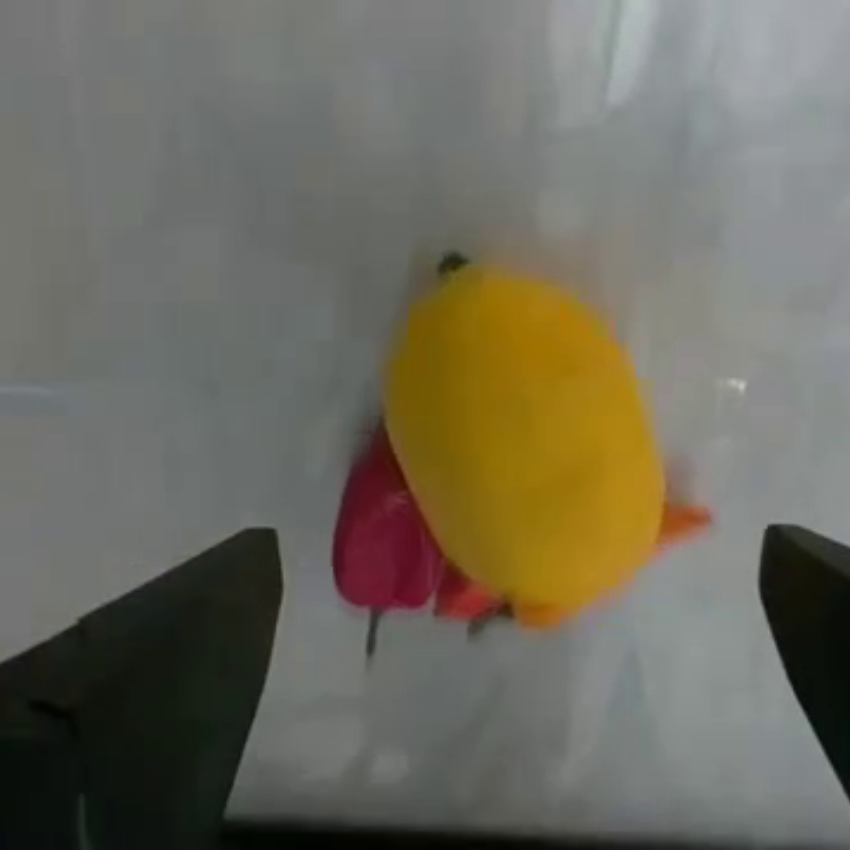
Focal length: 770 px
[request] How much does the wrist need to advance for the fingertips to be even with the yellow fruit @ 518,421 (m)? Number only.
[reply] 0.013
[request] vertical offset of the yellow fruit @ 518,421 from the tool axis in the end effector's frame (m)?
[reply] up by 0.016
